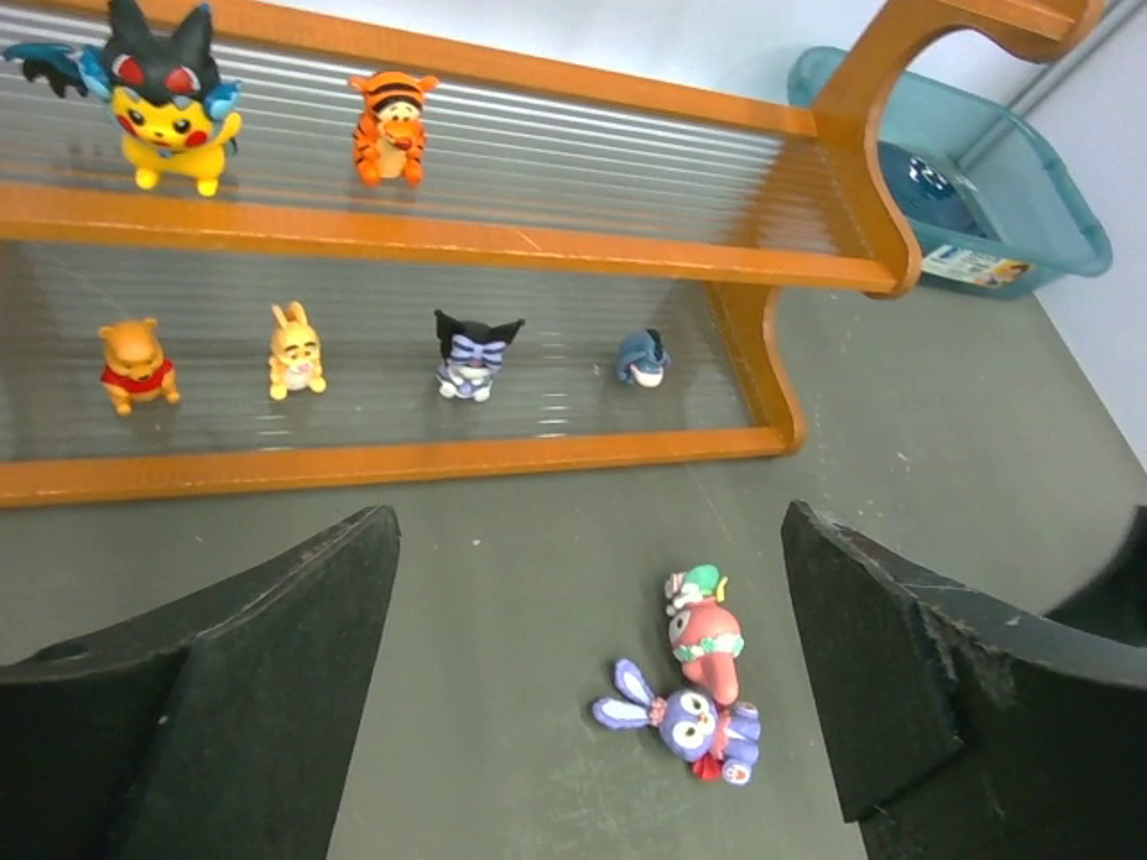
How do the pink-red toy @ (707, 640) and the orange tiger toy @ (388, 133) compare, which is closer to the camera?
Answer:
the orange tiger toy
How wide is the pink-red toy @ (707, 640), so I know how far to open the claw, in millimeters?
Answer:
39 mm
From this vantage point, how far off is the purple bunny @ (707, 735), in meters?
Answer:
0.373 m
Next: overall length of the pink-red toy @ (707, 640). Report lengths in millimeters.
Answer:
76 mm
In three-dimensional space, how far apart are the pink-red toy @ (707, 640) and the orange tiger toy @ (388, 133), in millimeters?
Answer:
297 mm
